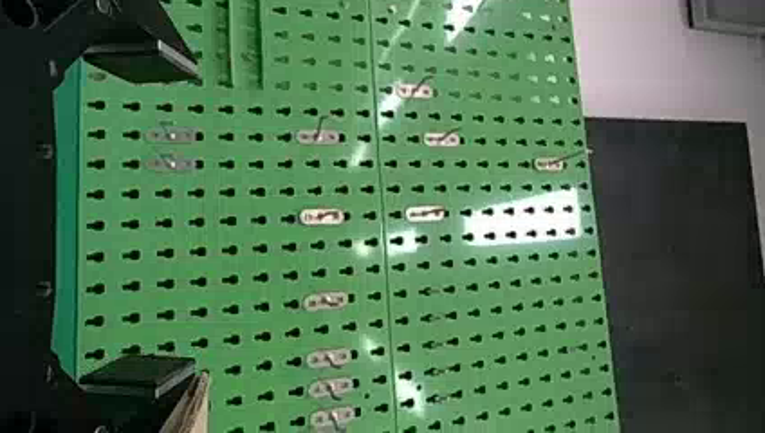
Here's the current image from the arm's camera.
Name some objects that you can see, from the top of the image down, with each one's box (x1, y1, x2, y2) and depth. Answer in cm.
green metal pegboard: [63, 0, 617, 433], 84.5 cm
black panel: [586, 119, 765, 433], 118.5 cm

